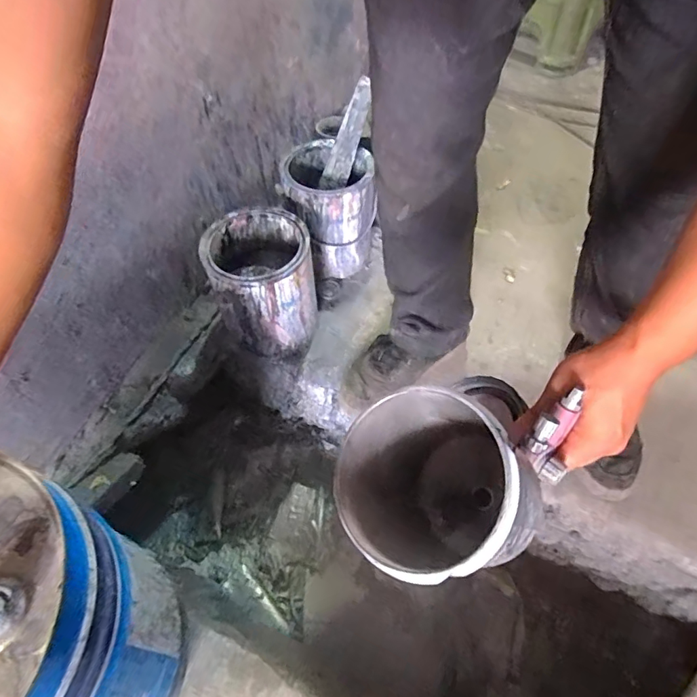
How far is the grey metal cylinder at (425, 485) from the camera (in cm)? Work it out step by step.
Endpoints: (333, 485), (540, 485)
Actual size ≈ 12.8 cm
Size in the image = 540 - 333 = 207 px
Focal length ≈ 480 px
Depth = focal length × actual size / size in the image = 480 × 12.8 / 207 = 29.7 cm
